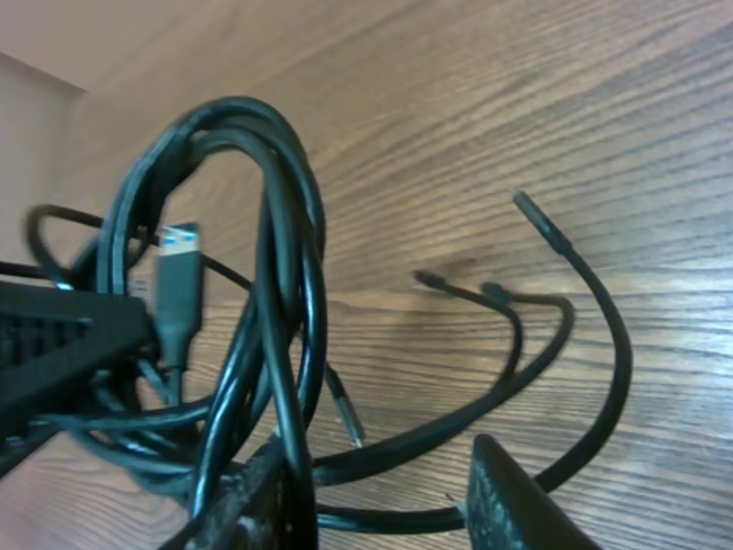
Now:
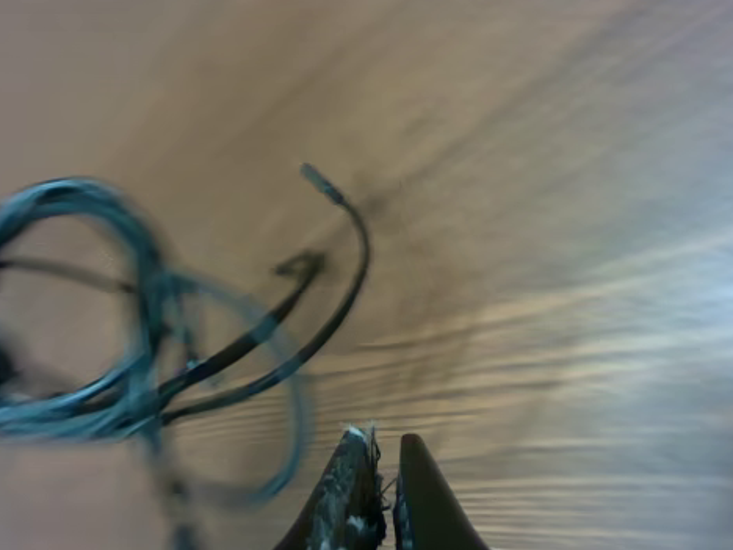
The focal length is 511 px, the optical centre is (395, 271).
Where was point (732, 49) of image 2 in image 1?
out of view
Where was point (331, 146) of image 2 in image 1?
[417, 79]
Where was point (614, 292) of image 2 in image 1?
[699, 285]
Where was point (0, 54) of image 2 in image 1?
out of view
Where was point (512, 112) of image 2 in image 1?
[630, 79]
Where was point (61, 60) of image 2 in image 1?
out of view
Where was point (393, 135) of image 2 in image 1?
[490, 80]
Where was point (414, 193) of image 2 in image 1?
[499, 144]
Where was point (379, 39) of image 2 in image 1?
out of view
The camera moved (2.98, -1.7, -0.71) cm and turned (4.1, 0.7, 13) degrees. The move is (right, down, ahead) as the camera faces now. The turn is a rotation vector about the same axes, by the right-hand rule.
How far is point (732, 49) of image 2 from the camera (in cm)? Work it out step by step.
Same point in image 1: out of view, so can't triangulate
Depth ≈ 20.5 cm
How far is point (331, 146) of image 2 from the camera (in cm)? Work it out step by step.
Same point in image 1: (417, 79)
Lens distortion: small
Corrected for the turn = (417, 79) rotated by (-4.1, -0.7, -13) degrees = (372, 120)
Disparity in x = 372 − 331 = 41 px
Pixels from centre = 372 − 395 = -23 px
Depth = (focal length × move right − pixels from centre × move ahead) ÷ disparity = (511 × 2.98 − (-23) × (-0.71)) ÷ 41 = (1522.78 − 16.33) ÷ 41 = 1506.45 ÷ 41 = 36.7 cm
